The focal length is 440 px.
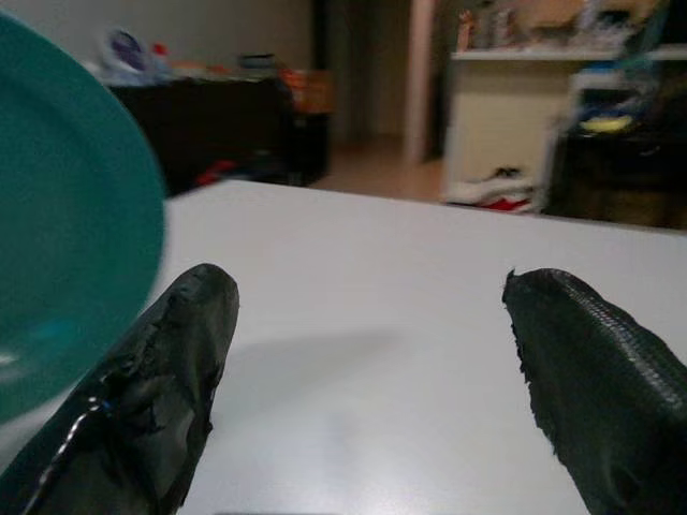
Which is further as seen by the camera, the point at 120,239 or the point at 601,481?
the point at 120,239

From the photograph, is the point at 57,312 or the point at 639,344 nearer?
the point at 639,344

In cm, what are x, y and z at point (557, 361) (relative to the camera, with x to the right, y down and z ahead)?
(3.9, 2.0, 7.9)

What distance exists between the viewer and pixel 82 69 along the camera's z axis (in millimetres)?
211

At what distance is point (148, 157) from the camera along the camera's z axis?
0.236 m

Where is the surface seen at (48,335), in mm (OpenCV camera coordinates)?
(-163, 46, 241)

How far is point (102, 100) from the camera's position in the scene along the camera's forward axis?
22.0 centimetres

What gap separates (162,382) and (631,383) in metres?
0.069

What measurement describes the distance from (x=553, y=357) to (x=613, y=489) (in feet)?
0.072

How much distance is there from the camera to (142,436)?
62mm

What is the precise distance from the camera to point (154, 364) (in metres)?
0.065

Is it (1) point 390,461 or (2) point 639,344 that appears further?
(1) point 390,461

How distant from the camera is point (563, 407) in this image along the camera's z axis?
0.078 metres

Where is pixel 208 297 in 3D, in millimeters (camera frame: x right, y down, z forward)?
(-26, 9, 84)

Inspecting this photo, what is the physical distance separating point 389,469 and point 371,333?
0.432 ft

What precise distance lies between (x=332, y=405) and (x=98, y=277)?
163 millimetres

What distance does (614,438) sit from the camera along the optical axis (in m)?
0.065

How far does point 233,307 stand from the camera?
100 millimetres

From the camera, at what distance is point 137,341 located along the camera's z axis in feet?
0.214

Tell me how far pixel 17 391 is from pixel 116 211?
105 millimetres

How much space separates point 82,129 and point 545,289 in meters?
0.235
